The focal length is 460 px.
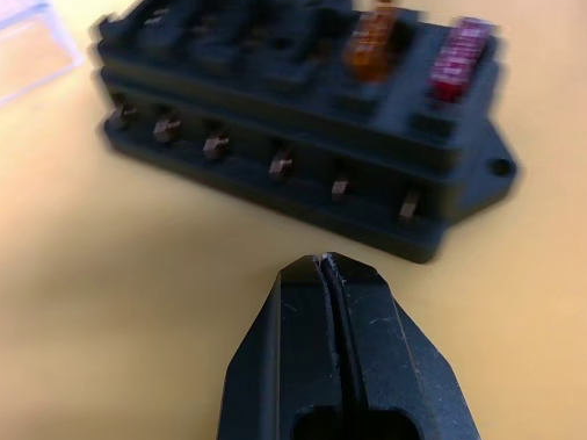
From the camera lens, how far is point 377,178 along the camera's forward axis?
0.093 m

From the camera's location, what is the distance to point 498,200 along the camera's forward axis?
0.349 feet

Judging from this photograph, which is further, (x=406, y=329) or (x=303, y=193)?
(x=303, y=193)

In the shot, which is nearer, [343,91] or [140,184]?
[343,91]

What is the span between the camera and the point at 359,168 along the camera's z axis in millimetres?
93

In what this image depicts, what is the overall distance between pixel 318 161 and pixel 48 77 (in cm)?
10.2

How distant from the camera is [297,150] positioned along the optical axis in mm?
97

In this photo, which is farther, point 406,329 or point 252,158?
point 252,158

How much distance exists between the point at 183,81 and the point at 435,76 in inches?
2.05

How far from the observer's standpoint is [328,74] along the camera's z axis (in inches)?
3.75

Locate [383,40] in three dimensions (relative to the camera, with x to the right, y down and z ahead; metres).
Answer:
(0.018, -0.036, 0.094)

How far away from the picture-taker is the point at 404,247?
9.7 cm

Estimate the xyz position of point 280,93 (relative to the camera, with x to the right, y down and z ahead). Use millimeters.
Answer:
(-3, -25, 93)

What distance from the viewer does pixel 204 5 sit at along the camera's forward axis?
111 mm

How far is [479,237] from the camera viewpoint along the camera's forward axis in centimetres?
10.6

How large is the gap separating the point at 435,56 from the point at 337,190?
0.033 metres

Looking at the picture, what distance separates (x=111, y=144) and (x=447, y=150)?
3.54 inches

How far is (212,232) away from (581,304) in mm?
83

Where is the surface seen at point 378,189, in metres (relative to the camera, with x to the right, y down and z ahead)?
(0.017, -0.006, 0.096)

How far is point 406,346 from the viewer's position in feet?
0.210

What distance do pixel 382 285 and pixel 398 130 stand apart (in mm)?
28
